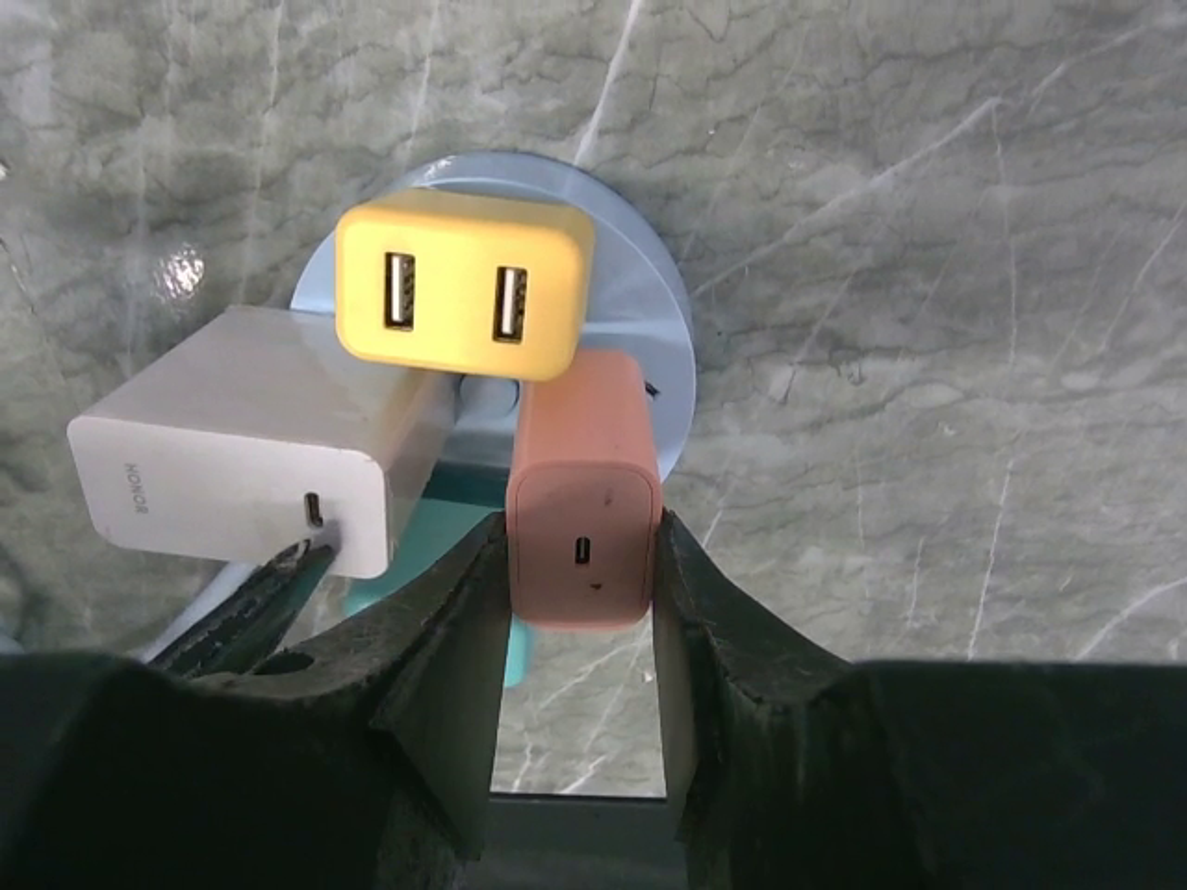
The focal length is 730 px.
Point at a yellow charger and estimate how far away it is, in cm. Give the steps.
Position in the image: (455, 282)
Opposite edges: (335, 268), (584, 296)
Span in the image = √((584 − 335)² + (296 − 268)²) = 251 px
Real span ≈ 4.0 cm
Distance from the camera = focal length × real span ÷ span in the image = 730 × 4.0 ÷ 251 = 11.6 cm
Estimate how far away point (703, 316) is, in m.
0.196
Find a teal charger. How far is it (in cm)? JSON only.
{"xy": [438, 523], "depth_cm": 17.1}
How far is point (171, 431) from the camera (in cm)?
12.2
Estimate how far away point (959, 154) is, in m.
0.172
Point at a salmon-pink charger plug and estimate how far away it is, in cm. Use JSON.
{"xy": [583, 492], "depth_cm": 12.6}
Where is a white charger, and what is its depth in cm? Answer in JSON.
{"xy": [256, 440], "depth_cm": 12.2}
